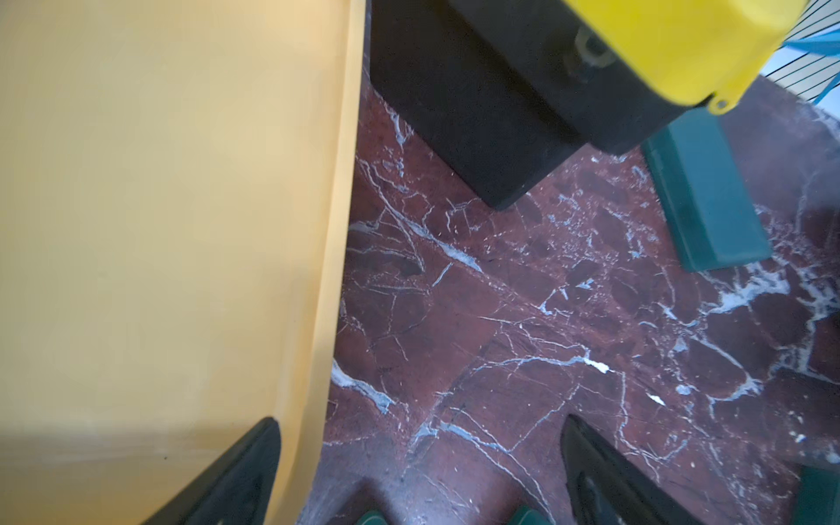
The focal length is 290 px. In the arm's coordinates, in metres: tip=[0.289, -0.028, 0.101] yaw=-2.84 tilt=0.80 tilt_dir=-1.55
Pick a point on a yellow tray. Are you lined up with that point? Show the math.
Yellow tray: at (179, 112)
Going straight down, the gripper lands at: (379, 394)
Offset right in the picture ≈ -0.133 m
Offset up in the picture ≈ 0.159 m
Picture right, in the arm's axes = (cos(yaw), sin(yaw)) = (cos(-2.84), sin(-2.84)) = (-0.955, -0.297)
Picture up, in the arm's axes = (-sin(yaw), cos(yaw)) = (0.297, -0.955)
Move = offset right × picture right + offset up × picture up = -0.133 × (-0.955, -0.297) + 0.159 × (0.297, -0.955) = (0.174, -0.112) m
New position = tip + move = (0.289, -0.028) + (0.174, -0.112) = (0.463, -0.140) m
Distance to move = √(0.174² + (-0.112)²) = 0.207 m
Lined up (within 0.02 m)? 0.207 ≥ 0.02, so no
